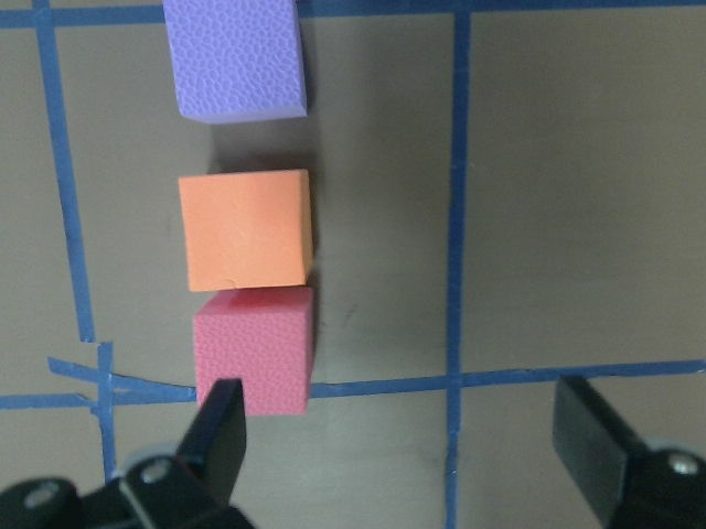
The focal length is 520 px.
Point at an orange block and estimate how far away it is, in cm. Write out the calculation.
Position in the image: (246, 219)
Opposite edges: (243, 173), (250, 287)
Apparent span = sqrt((250 - 243)^2 + (287 - 173)^2) = 114 px
True span ≈ 5.9 cm
Depth = focal length * true span / apparent span = 520 * 5.9 / 114 = 26.9 cm
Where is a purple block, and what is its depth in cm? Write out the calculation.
Position in the image: (236, 49)
Opposite edges: (172, 64), (300, 52)
Apparent span = sqrt((300 - 172)^2 + (64 - 52)^2) = 129 px
True span ≈ 6.0 cm
Depth = focal length * true span / apparent span = 520 * 6.0 / 129 = 24.2 cm
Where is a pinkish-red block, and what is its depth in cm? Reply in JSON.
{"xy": [254, 333], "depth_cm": 27.9}
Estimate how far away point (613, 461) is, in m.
0.109
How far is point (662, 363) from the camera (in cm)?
35.9
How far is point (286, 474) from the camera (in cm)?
36.5
